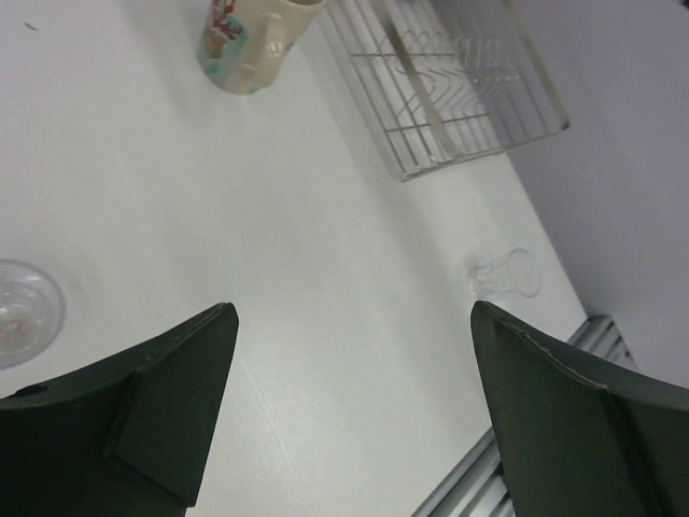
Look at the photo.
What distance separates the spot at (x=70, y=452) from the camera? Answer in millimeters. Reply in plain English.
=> In camera coordinates, the spot at (x=70, y=452) has a depth of 64 millimeters.
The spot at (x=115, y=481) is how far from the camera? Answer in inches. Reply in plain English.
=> The spot at (x=115, y=481) has a depth from the camera of 3.0 inches.
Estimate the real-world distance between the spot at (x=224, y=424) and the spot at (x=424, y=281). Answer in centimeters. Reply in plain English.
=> The actual distance between the spot at (x=224, y=424) and the spot at (x=424, y=281) is close to 28.4 centimeters.
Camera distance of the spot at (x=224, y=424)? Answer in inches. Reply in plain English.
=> The spot at (x=224, y=424) sits 13.7 inches from the camera.
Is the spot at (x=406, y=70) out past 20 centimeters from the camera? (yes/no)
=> Yes.
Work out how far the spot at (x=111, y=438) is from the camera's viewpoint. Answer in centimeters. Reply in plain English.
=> The estimated depth of the spot at (x=111, y=438) from the camera is 7.4 centimeters.
